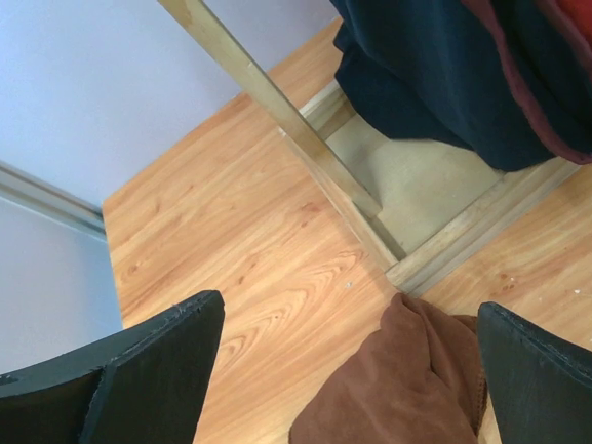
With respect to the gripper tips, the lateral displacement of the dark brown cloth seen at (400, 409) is 3.7 centimeters to the right.
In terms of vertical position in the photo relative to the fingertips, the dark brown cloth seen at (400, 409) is further down.
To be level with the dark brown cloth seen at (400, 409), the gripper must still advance 3.9 centimeters.
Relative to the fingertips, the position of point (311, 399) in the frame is lower.
